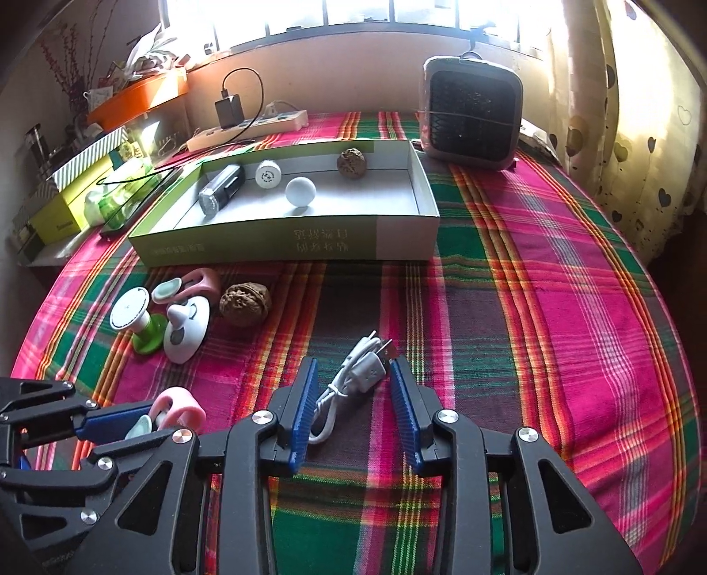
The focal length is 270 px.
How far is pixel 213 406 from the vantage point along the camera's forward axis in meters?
0.120

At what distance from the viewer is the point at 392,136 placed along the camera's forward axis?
1.169ft

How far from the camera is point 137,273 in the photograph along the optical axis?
19.5cm

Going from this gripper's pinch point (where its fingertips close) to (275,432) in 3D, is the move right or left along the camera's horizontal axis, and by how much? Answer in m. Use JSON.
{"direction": "left", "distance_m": 0.025}

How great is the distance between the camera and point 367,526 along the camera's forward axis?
0.082 metres

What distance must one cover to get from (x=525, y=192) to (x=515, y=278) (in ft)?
0.493

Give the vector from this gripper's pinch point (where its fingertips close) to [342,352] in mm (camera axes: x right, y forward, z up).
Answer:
(-5, 8, 8)

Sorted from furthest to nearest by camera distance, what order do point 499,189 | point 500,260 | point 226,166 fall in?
point 226,166, point 499,189, point 500,260

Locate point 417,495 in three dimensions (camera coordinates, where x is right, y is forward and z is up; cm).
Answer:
(2.8, 8.9, -8.2)

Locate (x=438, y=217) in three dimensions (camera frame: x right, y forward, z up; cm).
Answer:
(5.0, 14.8, 4.6)

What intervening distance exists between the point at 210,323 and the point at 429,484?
0.492ft

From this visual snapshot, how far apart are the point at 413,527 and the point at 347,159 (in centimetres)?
27.6

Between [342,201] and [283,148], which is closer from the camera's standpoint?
[342,201]

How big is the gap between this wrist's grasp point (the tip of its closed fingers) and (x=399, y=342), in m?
0.029

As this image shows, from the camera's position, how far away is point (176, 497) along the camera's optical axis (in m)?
0.042

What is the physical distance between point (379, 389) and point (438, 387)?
28 mm

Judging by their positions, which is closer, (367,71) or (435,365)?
(435,365)

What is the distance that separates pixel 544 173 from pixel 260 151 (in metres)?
0.371

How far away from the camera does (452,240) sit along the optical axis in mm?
187

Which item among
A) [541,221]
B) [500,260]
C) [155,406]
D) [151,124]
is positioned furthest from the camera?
[151,124]

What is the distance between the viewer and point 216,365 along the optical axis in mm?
135

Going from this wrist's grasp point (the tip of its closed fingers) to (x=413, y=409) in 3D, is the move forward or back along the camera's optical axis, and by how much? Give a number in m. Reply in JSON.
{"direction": "back", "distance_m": 0.048}

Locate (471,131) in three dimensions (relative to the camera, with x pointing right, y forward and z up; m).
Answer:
(0.129, 0.233, 0.178)

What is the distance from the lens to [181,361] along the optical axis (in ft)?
0.410

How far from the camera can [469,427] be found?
71 mm

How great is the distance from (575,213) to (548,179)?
0.280 ft
